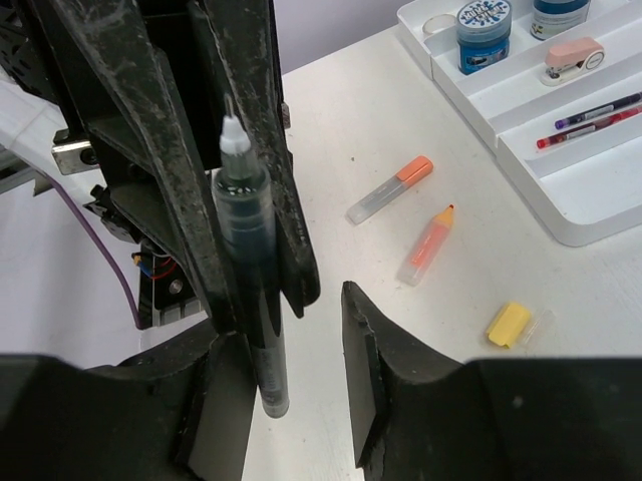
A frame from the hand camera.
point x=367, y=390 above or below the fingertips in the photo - below
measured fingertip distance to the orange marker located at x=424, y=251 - 28.8cm
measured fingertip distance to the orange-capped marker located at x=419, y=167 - 35.6cm
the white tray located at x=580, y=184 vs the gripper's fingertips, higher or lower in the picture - higher
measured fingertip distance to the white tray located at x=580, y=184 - 38.7cm
